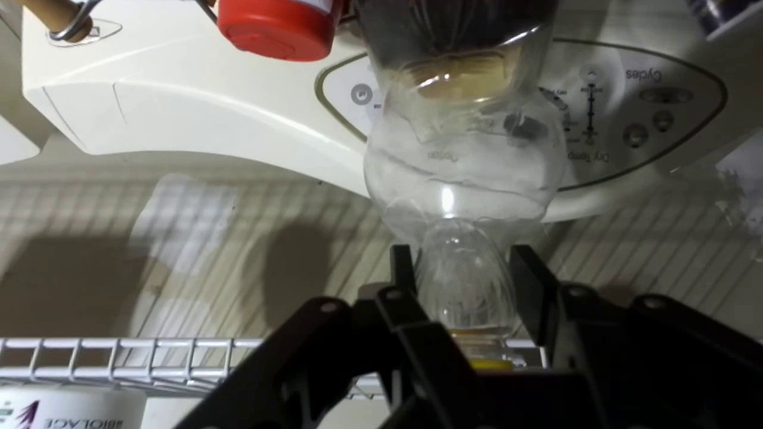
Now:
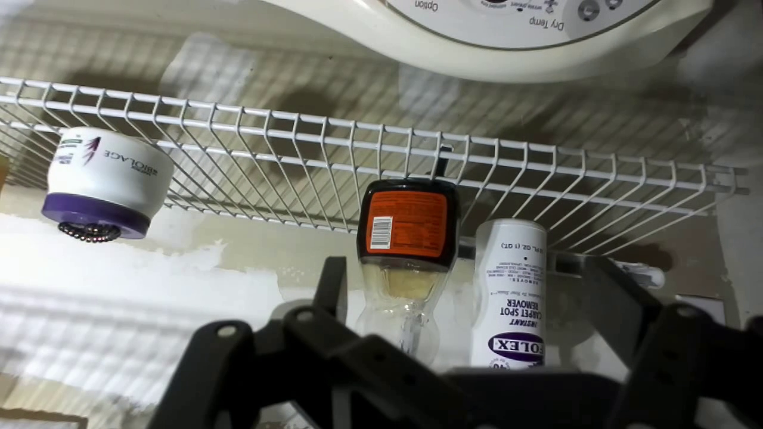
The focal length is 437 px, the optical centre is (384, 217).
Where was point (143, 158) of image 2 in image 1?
[101, 412]
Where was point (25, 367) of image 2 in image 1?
out of view
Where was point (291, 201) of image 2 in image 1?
hidden
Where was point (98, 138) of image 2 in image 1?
[35, 402]
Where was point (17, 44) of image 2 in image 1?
out of view
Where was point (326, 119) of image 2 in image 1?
hidden
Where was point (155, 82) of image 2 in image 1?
[125, 237]
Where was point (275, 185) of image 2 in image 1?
hidden
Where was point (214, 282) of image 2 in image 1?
out of view
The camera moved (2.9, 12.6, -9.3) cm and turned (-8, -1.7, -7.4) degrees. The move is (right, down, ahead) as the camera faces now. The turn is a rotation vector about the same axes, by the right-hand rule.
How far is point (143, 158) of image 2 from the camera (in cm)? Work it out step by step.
Match in image 1: (101, 412)
Lens distortion: small
With the camera's turn undone = (101, 412) rotated by (8, 1.7, 7.4) degrees = (113, 306)
Shift in y = 306 - 158 = 148 px
Pixels from centre = 306 - 217 = 89 px
Depth = (focal length * move down - pixels from centre * move ahead) / shift = (437 * 12.6 - 89 * (-9.3)) / 148 = (5506.2 - (-827.7)) / 148 = 6333.9 / 148 = 42.8 cm
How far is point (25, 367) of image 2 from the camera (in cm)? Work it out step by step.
Match in image 1: out of view, so can't triangulate
Estimated depth ~ 62.3 cm
